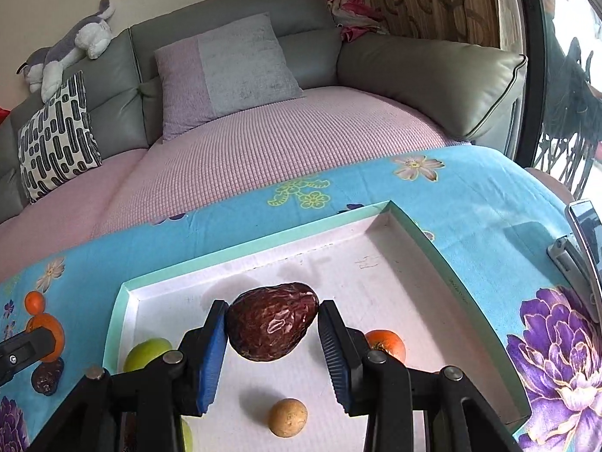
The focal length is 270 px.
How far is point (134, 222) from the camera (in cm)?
40.2
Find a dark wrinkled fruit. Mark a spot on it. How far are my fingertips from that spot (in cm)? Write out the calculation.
Where the fingertips would meet: pixel (273, 312), depth: about 12.9 cm
Dark wrinkled fruit: pixel (266, 321), depth: about 9.7 cm
Forward = object depth - fingertip depth = 9.7 - 12.9 = -3.2 cm
Right of the fingertips: about -0.3 cm
Down from the fingertips: about -0.5 cm
Straight-line distance = sqrt(forward^2 + right^2 + down^2) = sqrt((-3.2)^2 + (-0.3)^2 + (-0.5)^2) = 3.3 cm
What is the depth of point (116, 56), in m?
0.70
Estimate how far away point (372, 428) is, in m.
0.05
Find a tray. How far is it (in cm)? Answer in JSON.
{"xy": [369, 259], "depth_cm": 22.4}
